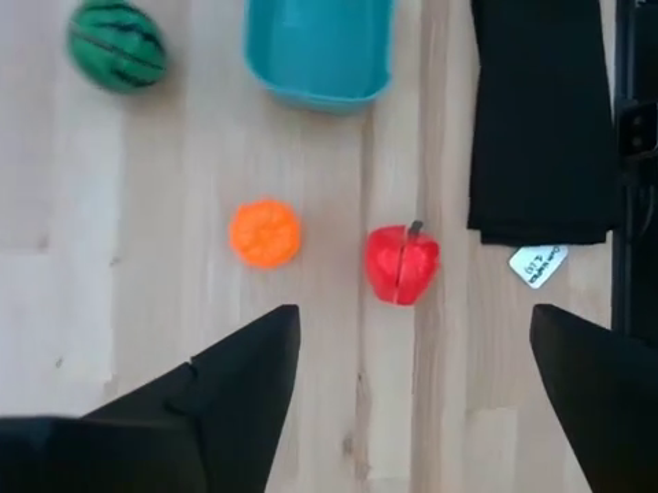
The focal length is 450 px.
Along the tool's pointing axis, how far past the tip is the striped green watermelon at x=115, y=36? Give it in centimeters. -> 21.7 centimeters
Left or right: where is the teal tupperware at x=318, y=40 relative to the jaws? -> Left
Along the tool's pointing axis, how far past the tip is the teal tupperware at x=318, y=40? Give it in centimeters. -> 30.3 centimeters
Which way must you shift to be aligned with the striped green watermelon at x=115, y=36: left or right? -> Left
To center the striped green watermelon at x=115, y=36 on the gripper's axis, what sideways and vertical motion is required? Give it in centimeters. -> 18.1 centimeters left; 8.9 centimeters up
